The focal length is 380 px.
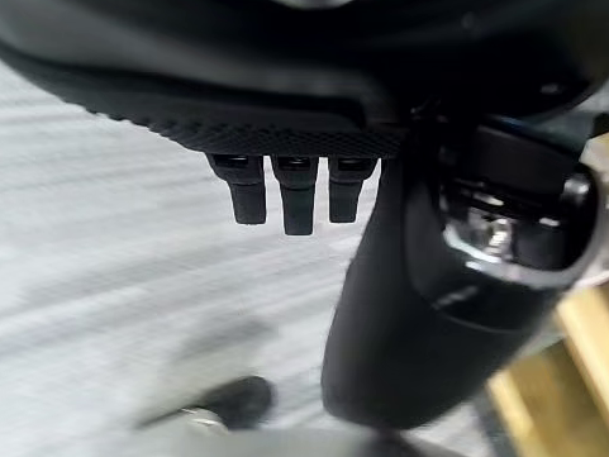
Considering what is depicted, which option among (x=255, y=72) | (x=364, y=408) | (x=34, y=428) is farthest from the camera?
(x=34, y=428)

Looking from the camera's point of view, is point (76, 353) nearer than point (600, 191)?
No

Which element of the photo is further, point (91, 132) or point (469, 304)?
point (91, 132)

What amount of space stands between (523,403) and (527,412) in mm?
13

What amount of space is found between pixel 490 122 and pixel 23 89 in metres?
0.735

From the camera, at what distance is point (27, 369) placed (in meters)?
0.518

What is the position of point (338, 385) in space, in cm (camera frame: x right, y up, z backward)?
(0.9, -3.9, -9.4)

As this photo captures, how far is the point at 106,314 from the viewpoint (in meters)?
0.554

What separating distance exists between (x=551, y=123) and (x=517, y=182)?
1.0cm

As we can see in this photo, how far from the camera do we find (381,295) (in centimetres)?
7.3

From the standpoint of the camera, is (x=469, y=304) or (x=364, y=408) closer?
(x=469, y=304)

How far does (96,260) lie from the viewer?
1.873 ft

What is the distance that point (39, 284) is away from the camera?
547 mm

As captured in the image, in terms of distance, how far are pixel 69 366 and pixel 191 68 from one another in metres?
0.590

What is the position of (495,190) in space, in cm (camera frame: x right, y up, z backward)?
(3.1, 0.6, -6.1)

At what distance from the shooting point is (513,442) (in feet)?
2.127

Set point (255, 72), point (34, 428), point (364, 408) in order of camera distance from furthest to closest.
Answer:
point (34, 428), point (364, 408), point (255, 72)

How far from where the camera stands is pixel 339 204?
162 mm

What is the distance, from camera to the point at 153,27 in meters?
0.049

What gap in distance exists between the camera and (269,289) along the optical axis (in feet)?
2.017

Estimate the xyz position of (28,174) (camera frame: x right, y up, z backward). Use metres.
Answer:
(-0.389, 0.077, -0.581)

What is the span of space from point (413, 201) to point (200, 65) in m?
0.039
